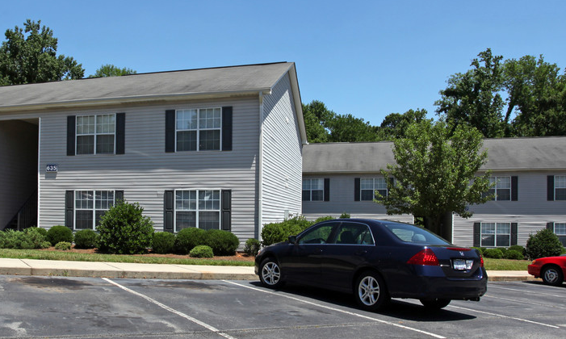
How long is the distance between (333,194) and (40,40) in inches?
1223

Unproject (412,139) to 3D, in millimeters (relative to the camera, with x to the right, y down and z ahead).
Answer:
(5931, -1420, 28899)

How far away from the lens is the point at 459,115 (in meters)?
63.3

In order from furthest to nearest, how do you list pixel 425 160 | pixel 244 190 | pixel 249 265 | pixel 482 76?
1. pixel 482 76
2. pixel 425 160
3. pixel 244 190
4. pixel 249 265

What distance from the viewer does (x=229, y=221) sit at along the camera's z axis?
21709mm

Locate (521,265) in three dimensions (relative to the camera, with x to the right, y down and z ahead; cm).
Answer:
(967, 388, 2631)

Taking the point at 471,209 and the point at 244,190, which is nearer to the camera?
the point at 244,190

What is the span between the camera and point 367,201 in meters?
36.9

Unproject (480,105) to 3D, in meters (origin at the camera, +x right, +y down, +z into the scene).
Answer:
(19.53, -6.46, 62.97)

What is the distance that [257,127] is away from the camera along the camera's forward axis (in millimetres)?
21450

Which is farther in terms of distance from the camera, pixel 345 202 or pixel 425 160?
pixel 345 202

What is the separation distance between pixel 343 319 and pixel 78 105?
17017mm

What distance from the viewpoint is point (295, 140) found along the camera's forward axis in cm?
2989

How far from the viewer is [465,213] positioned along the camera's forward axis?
2964 centimetres

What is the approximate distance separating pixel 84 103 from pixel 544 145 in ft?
93.1

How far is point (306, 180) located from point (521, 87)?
36.1m

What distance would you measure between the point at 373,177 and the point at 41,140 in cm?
1987

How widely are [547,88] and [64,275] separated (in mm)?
58359

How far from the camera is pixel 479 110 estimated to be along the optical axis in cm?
6297

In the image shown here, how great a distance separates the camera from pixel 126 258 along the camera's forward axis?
1707cm

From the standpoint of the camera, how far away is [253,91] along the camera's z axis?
2101cm

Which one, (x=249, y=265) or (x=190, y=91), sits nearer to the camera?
(x=249, y=265)

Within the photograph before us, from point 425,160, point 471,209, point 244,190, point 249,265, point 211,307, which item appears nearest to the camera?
point 211,307
